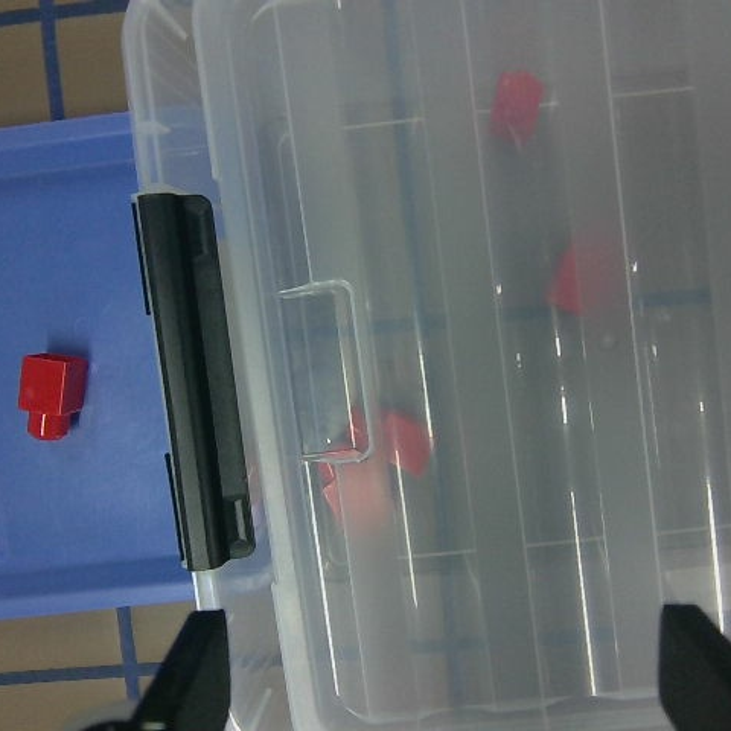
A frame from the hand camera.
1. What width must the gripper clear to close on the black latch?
3.2 centimetres
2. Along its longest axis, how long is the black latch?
17.3 centimetres
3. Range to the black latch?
32.5 centimetres
